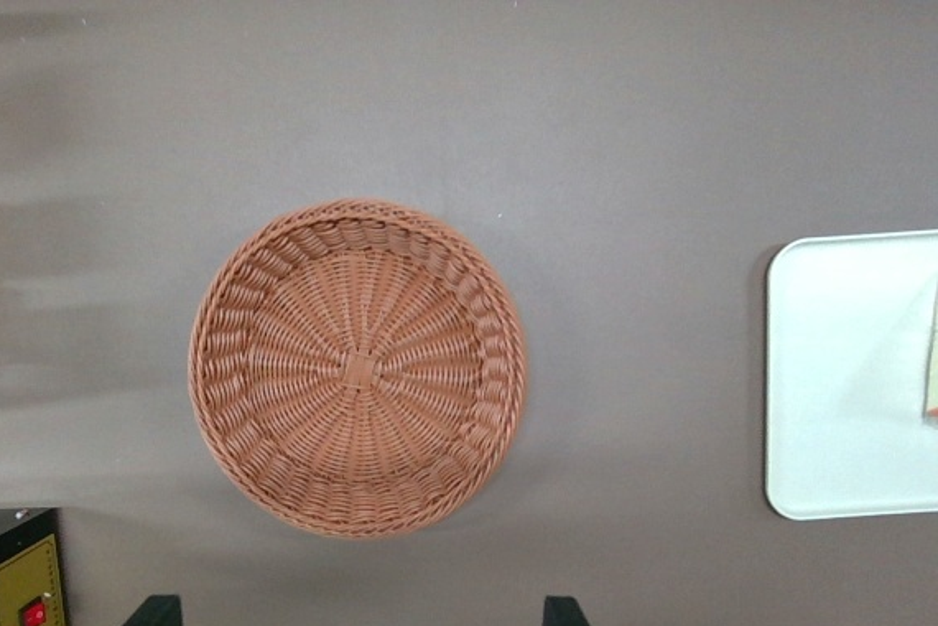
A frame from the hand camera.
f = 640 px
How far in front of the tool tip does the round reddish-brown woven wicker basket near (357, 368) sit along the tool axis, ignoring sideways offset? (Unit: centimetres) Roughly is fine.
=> 44
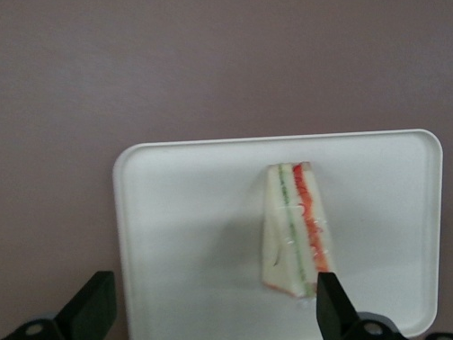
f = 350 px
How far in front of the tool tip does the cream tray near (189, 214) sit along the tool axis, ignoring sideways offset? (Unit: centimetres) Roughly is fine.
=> 22
